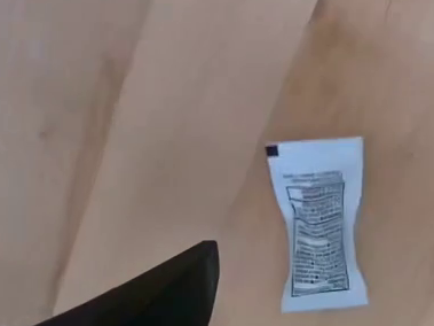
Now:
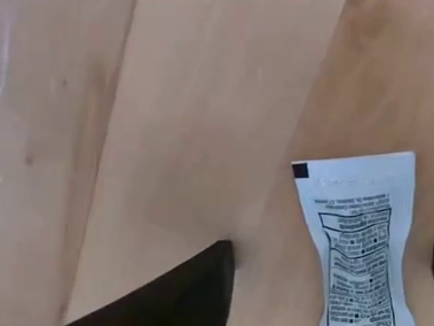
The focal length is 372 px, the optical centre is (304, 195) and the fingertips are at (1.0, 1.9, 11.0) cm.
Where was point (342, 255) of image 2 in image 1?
[305, 223]
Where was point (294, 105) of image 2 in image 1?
[269, 99]
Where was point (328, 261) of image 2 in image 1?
[293, 229]
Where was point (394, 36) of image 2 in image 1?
[347, 46]
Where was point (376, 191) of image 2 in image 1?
[332, 167]
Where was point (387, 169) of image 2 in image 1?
[341, 151]
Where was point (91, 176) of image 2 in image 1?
[96, 160]
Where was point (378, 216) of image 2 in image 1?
[334, 189]
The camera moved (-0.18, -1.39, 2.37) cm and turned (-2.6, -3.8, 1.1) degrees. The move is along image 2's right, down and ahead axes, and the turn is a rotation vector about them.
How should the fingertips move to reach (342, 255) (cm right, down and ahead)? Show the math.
Same point in image 1: (305, 223)
Lens distortion: small
Corrected for the turn = (305, 223) rotated by (2.6, 3.8, -1.1) degrees = (330, 206)
Disparity in y = 206 - 255 = -49 px
Pixels from centre = 206 - 195 = 11 px
Depth = (focal length * move down - pixels from centre * move ahead) / disparity = (372 * (-1.39) - 11 * 2.37) / (-49) = (-517.08 - 26.07) / (-49) = -543.15 / (-49) = 11.1 cm
Right of the camera = (x - centre x) * depth / focal length = (342 - 304) * 11.1 / 372 = 1.1 cm
Down from the camera = (y - centre y) * depth / focal length = (255 - 195) * 11.1 / 372 = 1.8 cm
Offset = (right, down, depth) - fingertips = (1.1, 1.8, 11.1) - (1.0, 1.9, 11.0) = (0.1, -0.1, 0.1) cm
Between the fingers? yes
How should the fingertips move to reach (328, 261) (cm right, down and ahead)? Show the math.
Same point in image 1: (293, 229)
Lens distortion: small
Corrected for the turn = (293, 229) rotated by (2.6, 3.8, -1.1) degrees = (318, 212)
Disparity in y = 212 - 261 = -49 px
Pixels from centre = 212 - 195 = 17 px
Depth = (focal length * move down - pixels from centre * move ahead) / disparity = (372 * (-1.39) - 17 * 2.37) / (-49) = (-517.08 - 40.29) / (-49) = -557.37 / (-49) = 11.4 cm
Right of the camera = (x - centre x) * depth / focal length = (328 - 304) * 11.4 / 372 = 0.7 cm
Down from the camera = (y - centre y) * depth / focal length = (261 - 195) * 11.4 / 372 = 2.0 cm
Offset = (right, down, depth) - fingertips = (0.7, 2.0, 11.4) - (1.0, 1.9, 11.0) = (-0.3, 0.1, 0.4) cm
Between the fingers? yes
